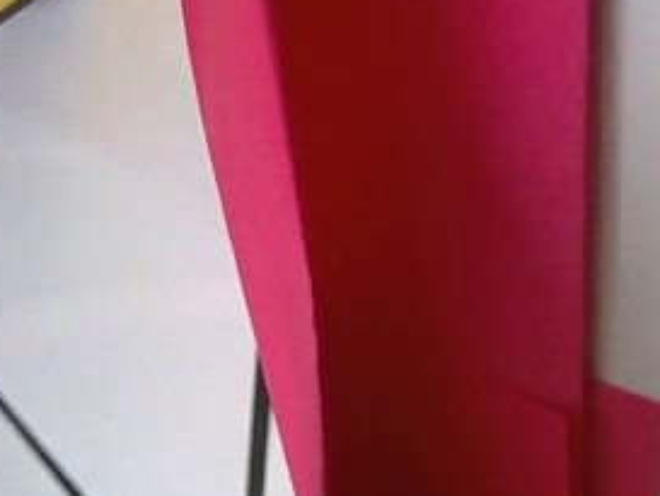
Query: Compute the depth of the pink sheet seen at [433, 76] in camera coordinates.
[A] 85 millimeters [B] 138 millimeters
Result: [A] 85 millimeters
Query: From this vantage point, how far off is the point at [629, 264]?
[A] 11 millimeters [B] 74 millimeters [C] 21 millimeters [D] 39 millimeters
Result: [B] 74 millimeters
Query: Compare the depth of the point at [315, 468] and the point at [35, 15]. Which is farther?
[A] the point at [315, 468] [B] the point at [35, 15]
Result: [B] the point at [35, 15]
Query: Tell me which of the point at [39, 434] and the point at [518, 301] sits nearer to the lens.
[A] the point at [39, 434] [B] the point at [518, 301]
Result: [B] the point at [518, 301]
